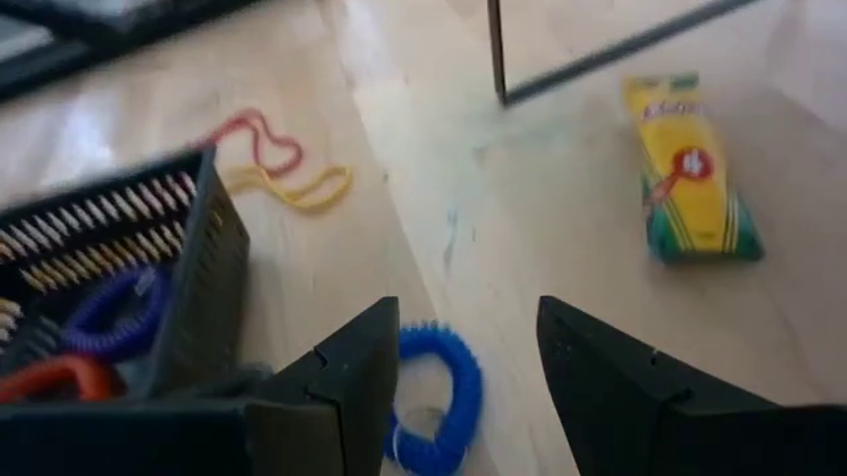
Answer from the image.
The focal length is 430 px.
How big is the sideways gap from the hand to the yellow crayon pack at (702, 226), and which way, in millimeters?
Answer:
87 mm right.
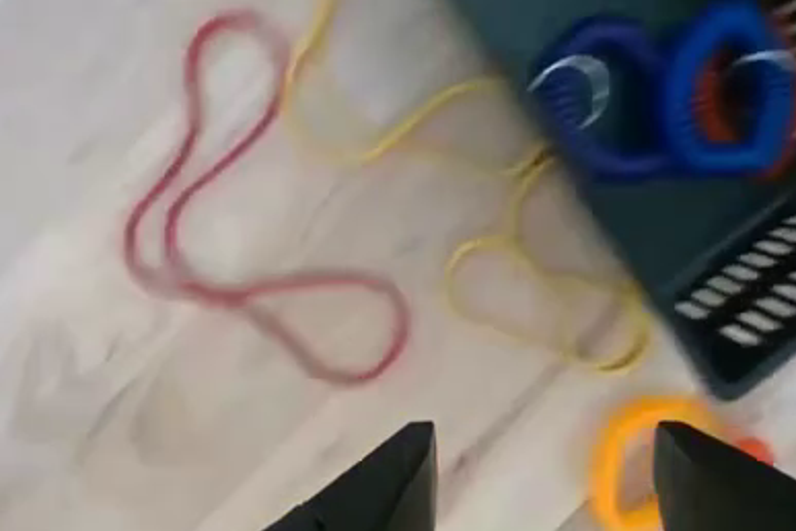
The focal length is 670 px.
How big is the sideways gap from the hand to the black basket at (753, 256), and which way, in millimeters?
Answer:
78 mm right.
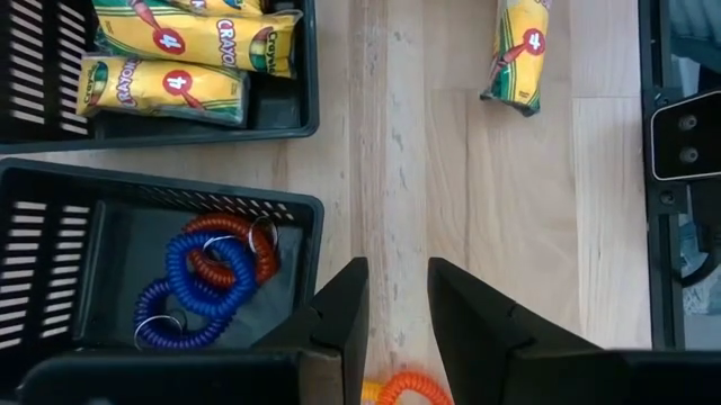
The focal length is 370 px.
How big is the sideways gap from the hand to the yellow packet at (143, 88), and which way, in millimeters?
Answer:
129 mm left.
